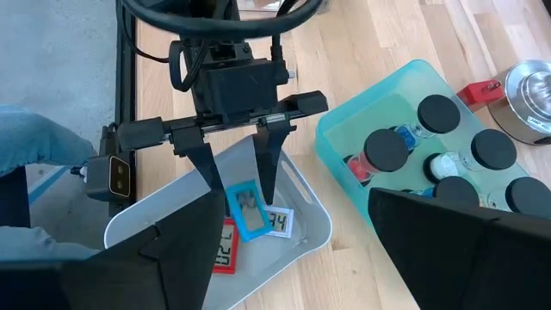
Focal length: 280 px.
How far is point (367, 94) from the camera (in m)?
0.363
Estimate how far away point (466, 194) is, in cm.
28.3
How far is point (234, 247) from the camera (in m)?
0.332
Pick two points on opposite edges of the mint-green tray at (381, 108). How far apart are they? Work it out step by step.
Real size ≈ 19.0 cm
Opposite edges: (336, 180), (454, 93)
Size in pixels = sqrt((454 - 336)^2 + (180 - 93)^2) = 147 px
